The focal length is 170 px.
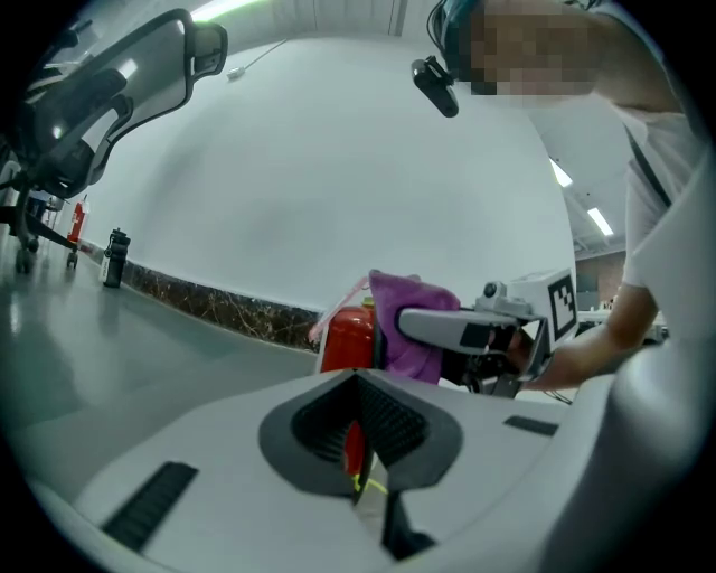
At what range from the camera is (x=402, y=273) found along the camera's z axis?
0.388m

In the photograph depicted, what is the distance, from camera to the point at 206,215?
37.4cm

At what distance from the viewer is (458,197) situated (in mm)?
408

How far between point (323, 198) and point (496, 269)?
1.655 ft

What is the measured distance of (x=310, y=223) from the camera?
38.6cm

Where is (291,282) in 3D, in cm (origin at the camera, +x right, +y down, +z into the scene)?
(-15.3, -1.0, 37.0)

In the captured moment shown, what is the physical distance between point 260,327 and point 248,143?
0.600 m

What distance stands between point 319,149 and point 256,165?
0.645 feet

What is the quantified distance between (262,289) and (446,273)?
447 mm

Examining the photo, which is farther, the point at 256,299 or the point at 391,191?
the point at 391,191

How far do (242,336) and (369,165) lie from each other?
1.796 feet

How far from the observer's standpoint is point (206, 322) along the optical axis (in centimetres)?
33.5

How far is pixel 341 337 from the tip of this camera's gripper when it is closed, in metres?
0.102

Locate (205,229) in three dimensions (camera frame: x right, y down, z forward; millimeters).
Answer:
(-436, -162, 370)

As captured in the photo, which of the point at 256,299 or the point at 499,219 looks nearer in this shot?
the point at 256,299

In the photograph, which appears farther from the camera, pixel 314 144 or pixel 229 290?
pixel 314 144

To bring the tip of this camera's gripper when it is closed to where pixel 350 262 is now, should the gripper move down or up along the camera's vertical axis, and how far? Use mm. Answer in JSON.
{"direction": "up", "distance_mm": 109}

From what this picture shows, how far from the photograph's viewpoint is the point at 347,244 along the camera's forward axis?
386 mm

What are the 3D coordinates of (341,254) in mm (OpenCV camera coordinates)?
(-38, -74, 383)

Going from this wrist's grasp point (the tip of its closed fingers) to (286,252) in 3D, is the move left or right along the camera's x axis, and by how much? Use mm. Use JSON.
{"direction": "left", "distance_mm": 177}

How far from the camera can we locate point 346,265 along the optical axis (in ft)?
1.252

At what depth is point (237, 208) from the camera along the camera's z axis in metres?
0.381

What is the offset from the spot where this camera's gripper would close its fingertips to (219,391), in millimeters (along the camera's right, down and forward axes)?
(-165, 66, 31)

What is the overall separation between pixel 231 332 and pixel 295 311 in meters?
0.174

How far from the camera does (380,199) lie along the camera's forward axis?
1.311 feet
